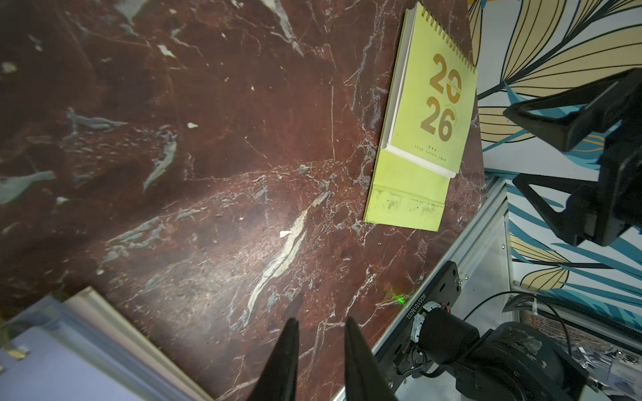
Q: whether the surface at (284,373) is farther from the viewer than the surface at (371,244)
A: No
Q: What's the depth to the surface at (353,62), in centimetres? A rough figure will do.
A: 21cm
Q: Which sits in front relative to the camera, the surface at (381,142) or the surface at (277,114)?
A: The surface at (277,114)
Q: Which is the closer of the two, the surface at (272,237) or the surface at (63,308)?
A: The surface at (63,308)
